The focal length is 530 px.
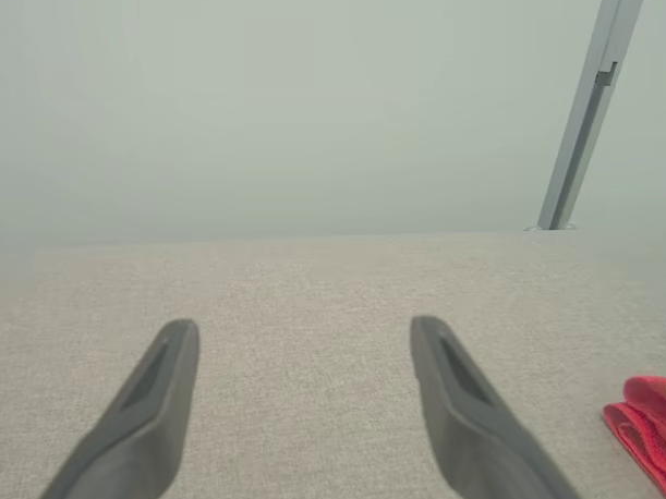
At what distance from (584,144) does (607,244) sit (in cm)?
42.3

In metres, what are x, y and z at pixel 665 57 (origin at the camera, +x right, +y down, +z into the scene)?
(0.515, -0.298, 0.861)

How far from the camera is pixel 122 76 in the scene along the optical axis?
69.7 centimetres

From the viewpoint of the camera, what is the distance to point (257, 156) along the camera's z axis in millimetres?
784

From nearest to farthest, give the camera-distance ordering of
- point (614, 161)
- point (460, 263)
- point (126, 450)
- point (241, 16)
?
point (126, 450)
point (460, 263)
point (241, 16)
point (614, 161)

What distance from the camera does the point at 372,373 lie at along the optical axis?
12.32 inches

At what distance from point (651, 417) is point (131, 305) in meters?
0.32

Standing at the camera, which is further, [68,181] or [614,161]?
[614,161]

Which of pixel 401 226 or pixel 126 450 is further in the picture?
pixel 401 226

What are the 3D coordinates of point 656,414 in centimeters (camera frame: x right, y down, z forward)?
(17.0, 8.7, 27.6)

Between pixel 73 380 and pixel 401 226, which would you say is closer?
pixel 73 380

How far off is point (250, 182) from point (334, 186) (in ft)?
0.42

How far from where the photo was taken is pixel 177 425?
3.19 inches

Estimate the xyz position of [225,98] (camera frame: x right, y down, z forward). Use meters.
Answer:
(-0.146, -0.203, 0.740)

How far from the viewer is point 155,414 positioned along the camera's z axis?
75mm

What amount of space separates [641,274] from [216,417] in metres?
0.39

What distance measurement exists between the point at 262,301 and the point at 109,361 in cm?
11.3

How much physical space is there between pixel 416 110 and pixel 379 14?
0.469 ft

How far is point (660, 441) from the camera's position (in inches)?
10.65

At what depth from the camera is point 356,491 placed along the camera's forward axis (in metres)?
0.24

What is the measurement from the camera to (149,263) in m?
0.43

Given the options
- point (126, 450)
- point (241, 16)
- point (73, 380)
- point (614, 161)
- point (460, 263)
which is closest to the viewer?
point (126, 450)

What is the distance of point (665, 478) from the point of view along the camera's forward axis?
25.7cm
